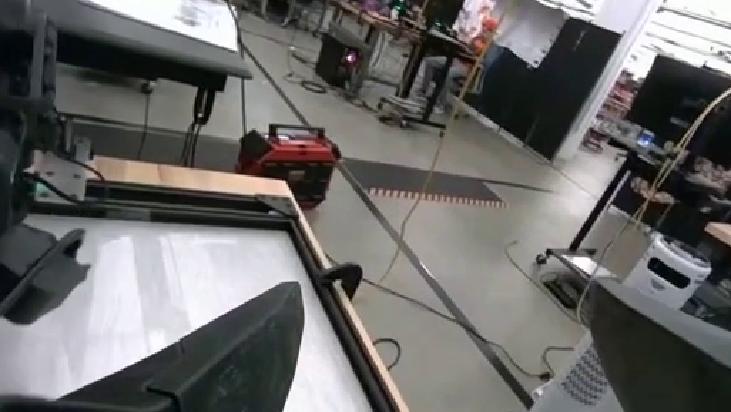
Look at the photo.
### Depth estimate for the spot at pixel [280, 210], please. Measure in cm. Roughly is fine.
around 75 cm

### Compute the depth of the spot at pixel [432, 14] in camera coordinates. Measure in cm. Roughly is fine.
around 407 cm

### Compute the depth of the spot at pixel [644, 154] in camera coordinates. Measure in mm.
around 2486 mm

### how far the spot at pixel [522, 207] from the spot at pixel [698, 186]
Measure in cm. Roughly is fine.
around 155 cm

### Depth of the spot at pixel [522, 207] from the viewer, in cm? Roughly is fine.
around 379 cm

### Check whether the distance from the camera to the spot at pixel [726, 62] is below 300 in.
yes

